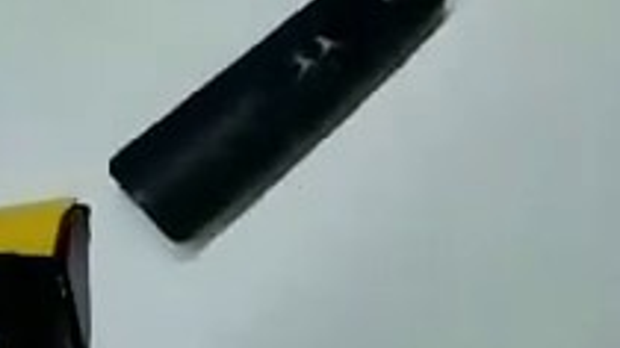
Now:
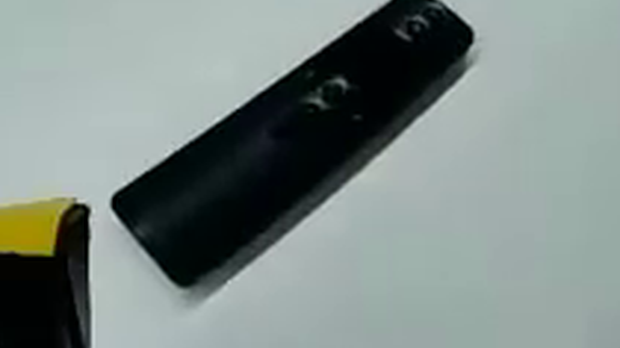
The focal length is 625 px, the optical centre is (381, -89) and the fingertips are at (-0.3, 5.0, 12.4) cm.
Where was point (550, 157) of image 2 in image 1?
[535, 103]
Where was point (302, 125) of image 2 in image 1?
[286, 81]
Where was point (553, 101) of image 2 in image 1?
[536, 47]
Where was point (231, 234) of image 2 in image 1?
[225, 186]
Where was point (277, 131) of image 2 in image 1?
[262, 88]
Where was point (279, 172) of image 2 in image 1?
[266, 126]
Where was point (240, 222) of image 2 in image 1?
[233, 175]
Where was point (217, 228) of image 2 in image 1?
[210, 183]
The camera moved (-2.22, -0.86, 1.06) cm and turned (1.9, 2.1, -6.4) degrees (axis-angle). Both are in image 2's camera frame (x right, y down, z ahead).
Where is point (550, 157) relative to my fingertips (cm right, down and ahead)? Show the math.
In image 1: (535, 103)
Lens distortion: too large to triangulate
Depth by eye: about 22.2 cm
Right of the camera: about 6.5 cm
Down from the camera: about 9.5 cm
From the fingertips = (right, down, depth) - fingertips = (6.5, 9.5, 22.2) - (-0.3, 5.0, 12.4) = (6.8, 4.5, 9.8) cm
Between the fingers? no
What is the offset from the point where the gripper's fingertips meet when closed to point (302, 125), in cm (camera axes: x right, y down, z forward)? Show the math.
In image 1: (286, 81)
Lens distortion: small
Without the rotation = (286, 81) rotated by (-1.9, -2.1, 6.4) degrees = (242, 91)
Parallax in x = 242 - 302 = -60 px
Pixels from centre = 242 - 381 = -139 px
Depth = (focal length * move right - pixels from centre * move ahead) / parallax = (625 * (-2.22) - (-139) * 1.06) / (-60) = (-1387.5 - (-147.34)) / (-60) = -1240.16 / (-60) = 20.7 cm
Right of the camera: about -2.7 cm
Down from the camera: about 7.4 cm
From the fingertips = (right, down, depth) - fingertips = (-2.7, 7.4, 20.7) - (-0.3, 5.0, 12.4) = (-2.4, 2.4, 8.3) cm
Between the fingers? no
